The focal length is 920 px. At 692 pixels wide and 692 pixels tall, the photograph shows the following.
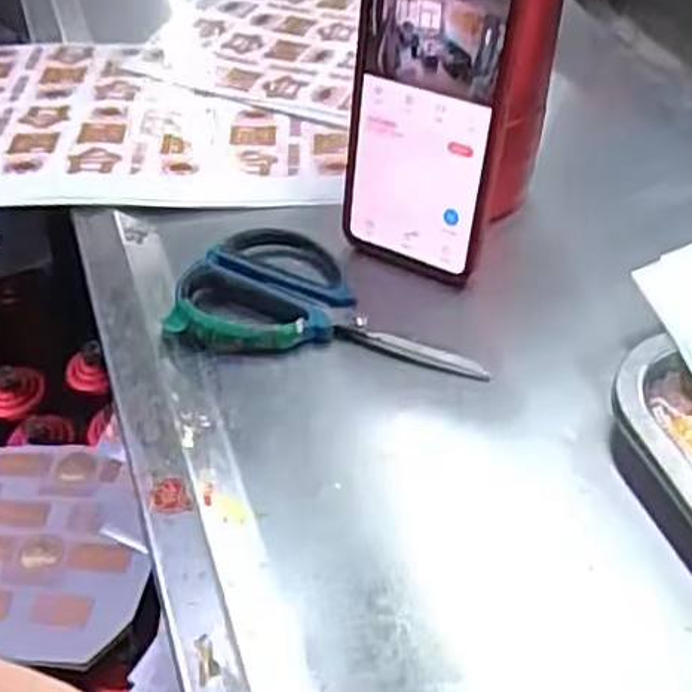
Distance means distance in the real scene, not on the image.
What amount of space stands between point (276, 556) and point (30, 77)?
1.456 ft

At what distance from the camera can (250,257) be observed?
503mm

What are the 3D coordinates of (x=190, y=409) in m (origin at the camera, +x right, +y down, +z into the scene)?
(-0.072, 0.030, 0.427)

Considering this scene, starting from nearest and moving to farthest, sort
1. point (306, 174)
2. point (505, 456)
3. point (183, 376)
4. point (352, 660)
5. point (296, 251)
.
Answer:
point (352, 660)
point (505, 456)
point (183, 376)
point (296, 251)
point (306, 174)

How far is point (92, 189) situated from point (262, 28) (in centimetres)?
24.6

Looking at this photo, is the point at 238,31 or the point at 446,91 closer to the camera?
the point at 446,91

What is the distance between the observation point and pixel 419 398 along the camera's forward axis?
43.1cm

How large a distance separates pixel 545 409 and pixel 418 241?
12.6 cm

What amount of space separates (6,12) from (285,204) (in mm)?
874

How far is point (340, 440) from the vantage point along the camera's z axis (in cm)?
41.9

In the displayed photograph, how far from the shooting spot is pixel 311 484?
15.80 inches

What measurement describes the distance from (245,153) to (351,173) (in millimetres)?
108

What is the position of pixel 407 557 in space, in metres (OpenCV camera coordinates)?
(0.025, 0.086, 0.366)

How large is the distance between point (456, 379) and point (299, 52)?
364 mm

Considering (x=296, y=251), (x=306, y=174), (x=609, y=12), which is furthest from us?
(x=609, y=12)

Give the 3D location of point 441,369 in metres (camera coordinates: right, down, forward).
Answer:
(0.046, 0.011, 0.444)

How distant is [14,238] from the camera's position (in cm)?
118.7

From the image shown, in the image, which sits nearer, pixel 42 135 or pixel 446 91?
pixel 446 91

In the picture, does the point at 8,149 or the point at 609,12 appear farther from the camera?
the point at 609,12

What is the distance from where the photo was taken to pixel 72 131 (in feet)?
1.966

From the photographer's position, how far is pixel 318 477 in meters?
0.404

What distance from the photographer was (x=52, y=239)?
118.3 cm

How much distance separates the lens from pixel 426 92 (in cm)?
45.0
